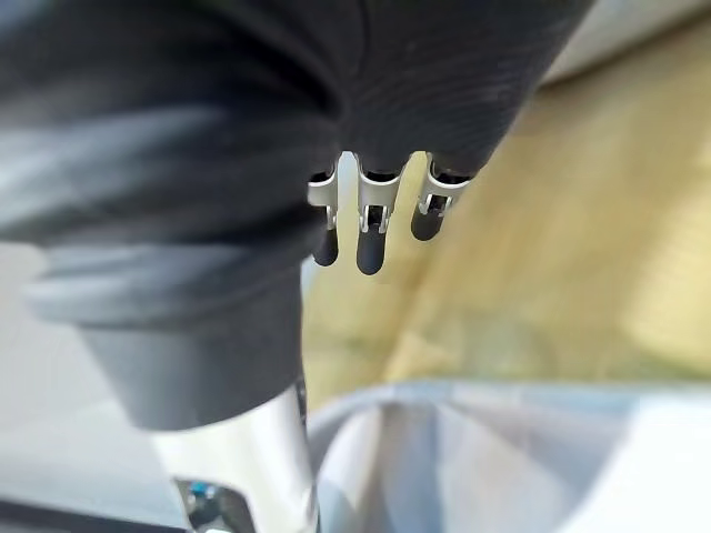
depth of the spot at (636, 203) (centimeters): 10.8
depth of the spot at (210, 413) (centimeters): 6.1
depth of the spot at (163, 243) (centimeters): 4.5
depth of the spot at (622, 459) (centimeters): 9.2
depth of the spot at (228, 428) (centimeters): 6.4
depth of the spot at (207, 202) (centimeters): 4.4
